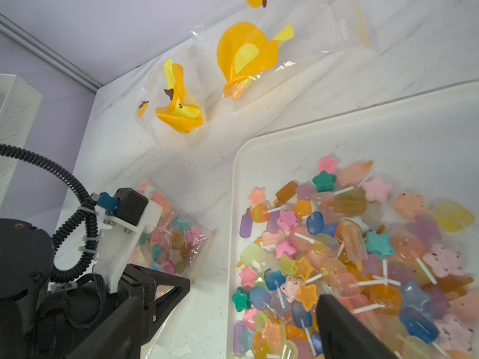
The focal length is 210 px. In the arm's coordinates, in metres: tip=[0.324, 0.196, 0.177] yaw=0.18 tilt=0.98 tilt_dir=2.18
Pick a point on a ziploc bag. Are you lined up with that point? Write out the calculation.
Ziploc bag: pixel (170, 107)
Where the gripper would land if it went straight down: (303, 294)
Gap right in the image ~ -0.173 m
Gap up in the image ~ 0.259 m
Image right, in the arm's axes = (cos(yaw), sin(yaw)) = (cos(0.18), sin(0.18)) = (0.984, 0.179)
Image up, in the arm's axes = (-sin(yaw), cos(yaw)) = (-0.179, 0.984)
Move = gap right * image right + gap up * image up = -0.173 * (0.984, 0.179) + 0.259 * (-0.179, 0.984) = (-0.217, 0.224) m
Target = tip + move = (0.324, 0.196) + (-0.217, 0.224) = (0.107, 0.420) m
Distance to move = sqrt((-0.217)**2 + 0.224**2) = 0.312 m
Lined up (within 0.02 m)? 0.312 >= 0.02, so no
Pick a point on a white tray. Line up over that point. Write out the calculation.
White tray: pixel (441, 139)
Where the gripper would land if it went straight down: (303, 294)
Gap right in the image ~ 0.135 m
Gap up in the image ~ 0.123 m
Image right, in the arm's axes = (cos(yaw), sin(yaw)) = (cos(0.18), sin(0.18)) = (0.984, 0.179)
Image up, in the arm's axes = (-sin(yaw), cos(yaw)) = (-0.179, 0.984)
Move = gap right * image right + gap up * image up = 0.135 * (0.984, 0.179) + 0.123 * (-0.179, 0.984) = (0.111, 0.145) m
Target = tip + move = (0.324, 0.196) + (0.111, 0.145) = (0.435, 0.341) m
Distance to move = sqrt(0.111**2 + 0.145**2) = 0.183 m
Lined up before the move (within 0.02 m)? 0.183 >= 0.02, so no
